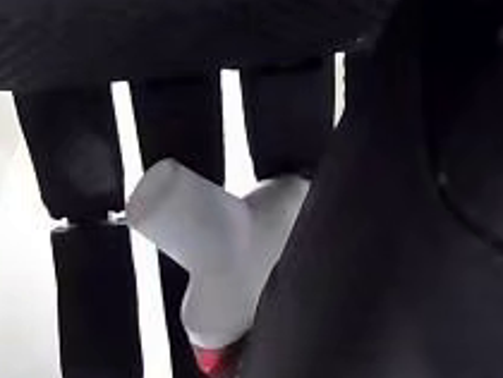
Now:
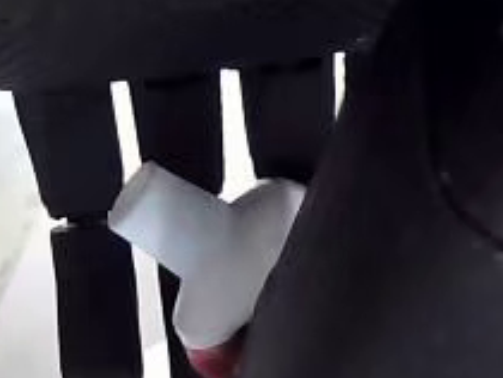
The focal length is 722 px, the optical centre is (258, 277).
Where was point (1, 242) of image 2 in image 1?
out of view
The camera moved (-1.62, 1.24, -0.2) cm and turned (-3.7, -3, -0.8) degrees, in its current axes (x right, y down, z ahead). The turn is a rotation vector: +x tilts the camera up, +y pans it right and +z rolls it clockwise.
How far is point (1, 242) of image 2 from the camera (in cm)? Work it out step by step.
Same point in image 1: out of view, so can't triangulate
Depth by eye ≈ 30.4 cm
